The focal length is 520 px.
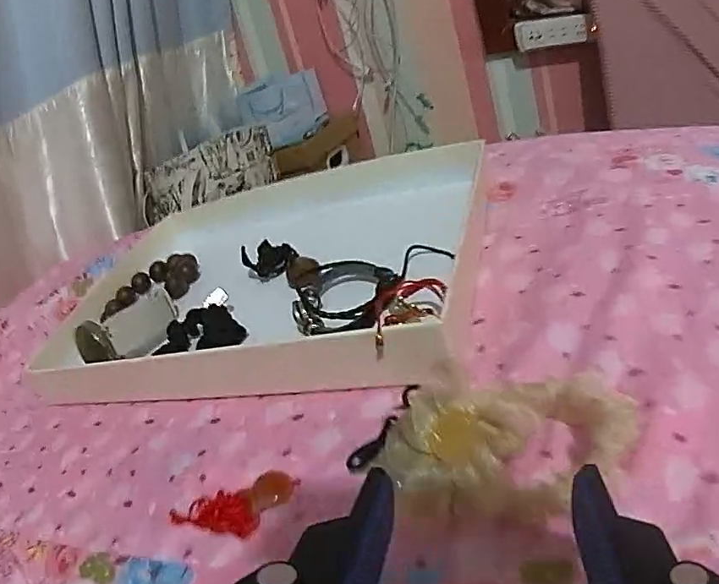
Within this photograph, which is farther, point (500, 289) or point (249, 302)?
point (249, 302)

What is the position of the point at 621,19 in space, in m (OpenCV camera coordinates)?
(0.444, -0.519, 0.778)

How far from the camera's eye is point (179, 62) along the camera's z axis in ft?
3.381

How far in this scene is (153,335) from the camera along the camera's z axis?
353 mm

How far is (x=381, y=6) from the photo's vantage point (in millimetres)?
1009

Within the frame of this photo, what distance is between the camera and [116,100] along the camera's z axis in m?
0.751

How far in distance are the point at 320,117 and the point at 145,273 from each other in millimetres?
774

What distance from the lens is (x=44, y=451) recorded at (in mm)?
299

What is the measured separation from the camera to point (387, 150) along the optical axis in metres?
1.184

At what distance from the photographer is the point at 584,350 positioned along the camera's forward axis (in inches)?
8.18

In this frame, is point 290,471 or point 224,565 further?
point 290,471

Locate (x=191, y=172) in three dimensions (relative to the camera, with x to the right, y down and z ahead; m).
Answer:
(-0.293, -0.204, 0.849)

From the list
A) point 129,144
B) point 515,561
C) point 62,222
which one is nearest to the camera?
point 515,561

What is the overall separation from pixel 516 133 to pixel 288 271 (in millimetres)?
878

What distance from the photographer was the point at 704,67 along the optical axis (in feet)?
2.463

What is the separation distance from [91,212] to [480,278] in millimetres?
692

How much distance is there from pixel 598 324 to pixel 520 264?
75 millimetres

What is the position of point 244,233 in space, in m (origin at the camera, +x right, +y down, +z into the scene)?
(-0.108, -0.055, 0.480)

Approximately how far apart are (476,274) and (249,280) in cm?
18.4

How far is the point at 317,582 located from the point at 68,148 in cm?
82.0

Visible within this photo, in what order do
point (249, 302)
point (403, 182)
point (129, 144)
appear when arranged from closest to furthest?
point (249, 302), point (403, 182), point (129, 144)

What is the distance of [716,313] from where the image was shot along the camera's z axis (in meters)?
0.194

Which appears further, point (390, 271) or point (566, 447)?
point (390, 271)
